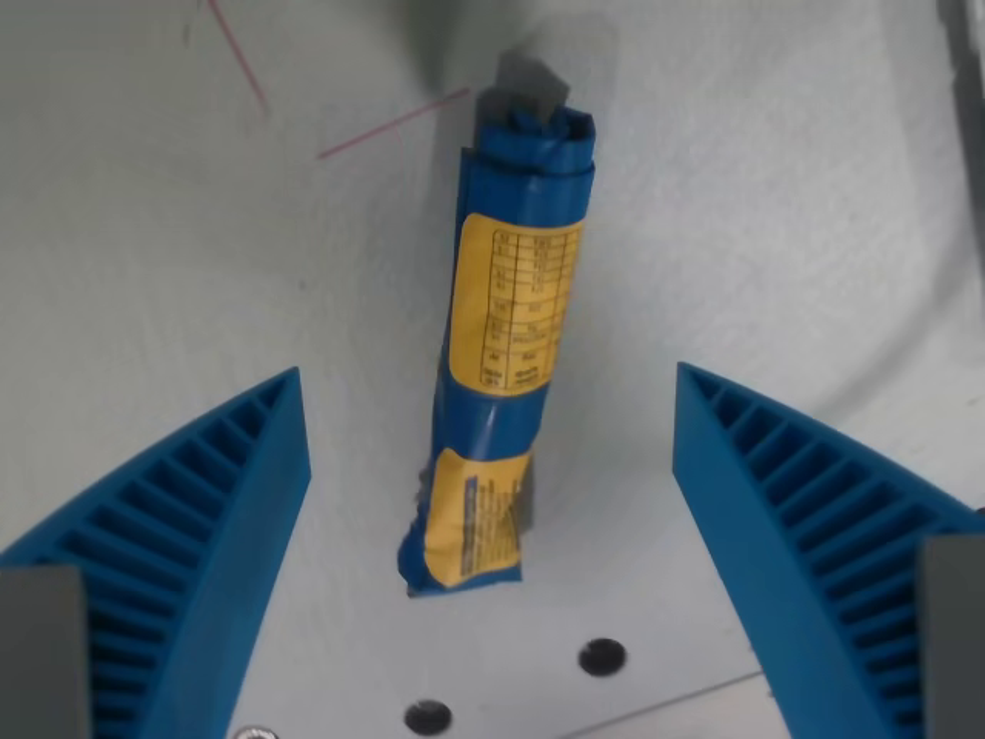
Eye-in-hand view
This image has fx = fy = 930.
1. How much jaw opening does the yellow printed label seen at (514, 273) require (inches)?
1.2 inches
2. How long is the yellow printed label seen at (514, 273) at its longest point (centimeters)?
4.8 centimeters
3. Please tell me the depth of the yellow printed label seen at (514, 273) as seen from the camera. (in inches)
9.5 inches
